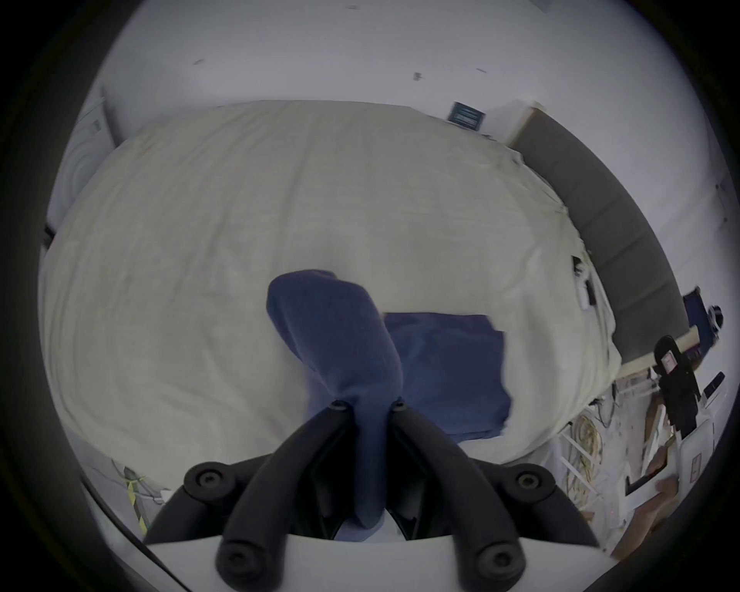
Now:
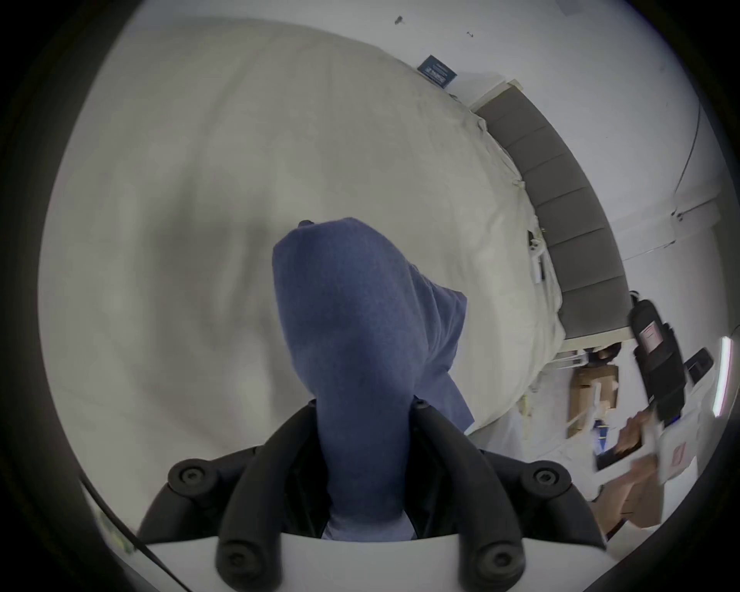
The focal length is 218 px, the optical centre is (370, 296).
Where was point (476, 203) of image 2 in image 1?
[511, 243]
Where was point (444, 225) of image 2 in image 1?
[475, 270]
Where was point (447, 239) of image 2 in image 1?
[478, 282]
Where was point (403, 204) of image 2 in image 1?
[435, 259]
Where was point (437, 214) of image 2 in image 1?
[467, 261]
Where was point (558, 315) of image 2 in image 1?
[613, 339]
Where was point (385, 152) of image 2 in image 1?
[419, 216]
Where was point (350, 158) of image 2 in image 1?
[389, 229]
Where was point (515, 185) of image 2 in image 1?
[557, 212]
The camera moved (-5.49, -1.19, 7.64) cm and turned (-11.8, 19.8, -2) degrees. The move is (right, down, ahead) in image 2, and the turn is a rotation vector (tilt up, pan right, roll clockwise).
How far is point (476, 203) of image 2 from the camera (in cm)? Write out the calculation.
Match in image 1: (511, 243)
Lens distortion: too large to triangulate
Estimated depth: about 39.8 cm
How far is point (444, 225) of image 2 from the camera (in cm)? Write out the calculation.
Match in image 1: (475, 270)
Lens distortion: too large to triangulate
Estimated depth: about 31.3 cm
